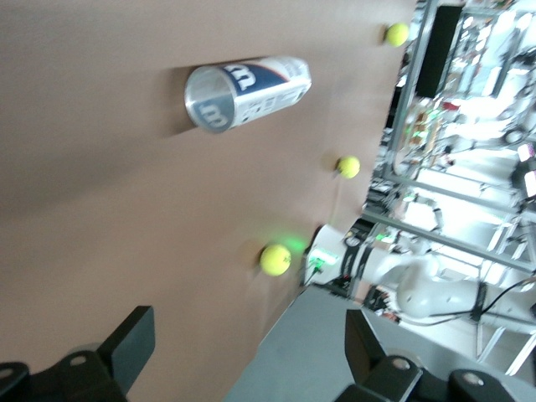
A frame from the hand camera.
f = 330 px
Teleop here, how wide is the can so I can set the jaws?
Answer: Looks like 7.1 cm.
